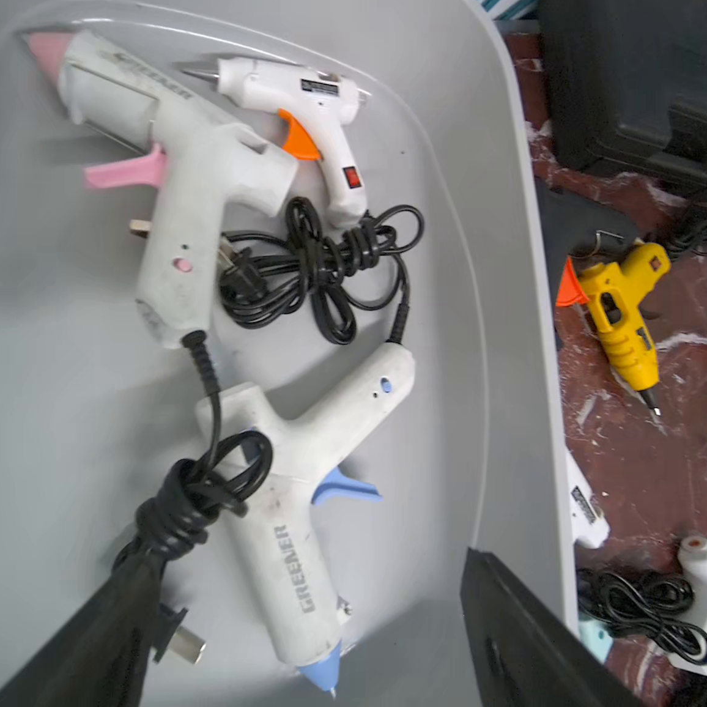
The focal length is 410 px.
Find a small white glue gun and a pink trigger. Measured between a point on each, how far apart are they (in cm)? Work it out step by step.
Small white glue gun: at (317, 99), depth ≈ 28.9 cm
Pink trigger: at (141, 170), depth ≈ 22.5 cm
Offset across the image ≈ 12.0 cm
Depth offset = 28.9 - 22.5 = 6.4 cm
Distance = √(offset across the image² + depth offset²) = √(12.0² + 6.4²) = 13.6 cm
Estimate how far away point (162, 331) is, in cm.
19.5
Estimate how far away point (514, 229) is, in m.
0.255
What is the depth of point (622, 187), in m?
0.431
